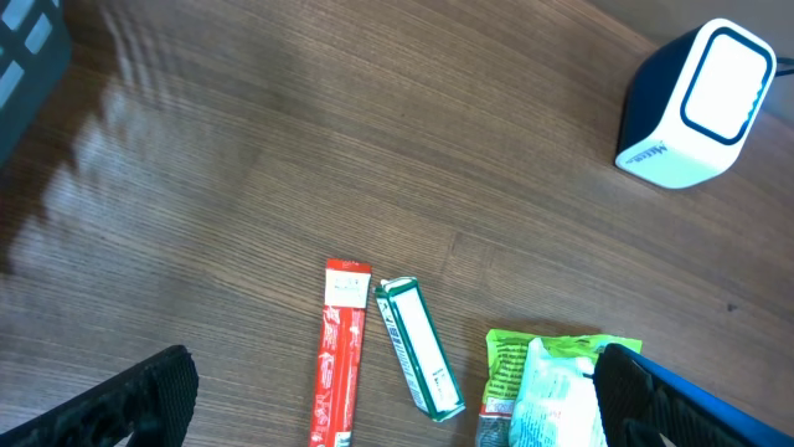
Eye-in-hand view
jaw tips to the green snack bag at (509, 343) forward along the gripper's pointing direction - 166 millimeters.
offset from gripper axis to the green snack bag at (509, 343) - 85 millimeters to the right; 144 millimeters down.
